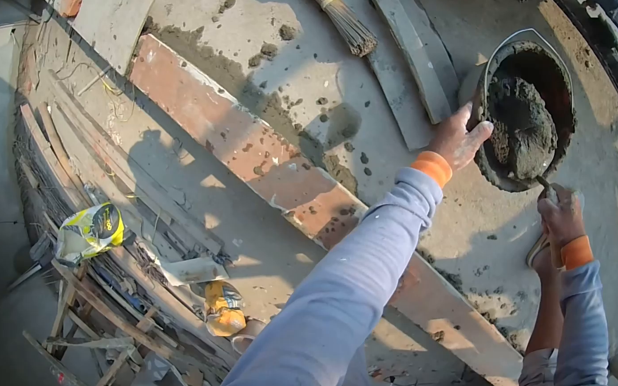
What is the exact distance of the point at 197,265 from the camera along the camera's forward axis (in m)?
1.33

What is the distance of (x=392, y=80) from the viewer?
1.661 feet

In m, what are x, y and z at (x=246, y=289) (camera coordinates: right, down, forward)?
(-0.342, 0.511, 1.373)

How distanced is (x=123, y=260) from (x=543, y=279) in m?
2.17

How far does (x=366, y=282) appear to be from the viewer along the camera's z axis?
0.29m

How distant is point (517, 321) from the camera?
1.987 ft

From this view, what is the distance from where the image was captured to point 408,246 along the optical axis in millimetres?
317

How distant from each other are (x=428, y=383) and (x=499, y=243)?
1.27 m

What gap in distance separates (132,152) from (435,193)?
156.5 centimetres

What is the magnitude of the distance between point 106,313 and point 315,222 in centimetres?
174.1

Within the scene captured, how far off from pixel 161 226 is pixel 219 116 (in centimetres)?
102.4

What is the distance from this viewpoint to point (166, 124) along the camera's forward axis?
115.2cm

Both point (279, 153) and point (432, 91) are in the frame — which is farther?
point (279, 153)

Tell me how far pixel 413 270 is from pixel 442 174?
27.8 centimetres

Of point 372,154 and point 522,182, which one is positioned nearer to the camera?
point 522,182

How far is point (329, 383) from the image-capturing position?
0.20m

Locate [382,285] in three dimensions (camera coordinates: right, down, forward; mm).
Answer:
(86, 108, 300)

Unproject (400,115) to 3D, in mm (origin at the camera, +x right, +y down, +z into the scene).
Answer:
(186, -163, 528)

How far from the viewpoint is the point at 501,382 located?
0.59 meters

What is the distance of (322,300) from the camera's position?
0.892 feet
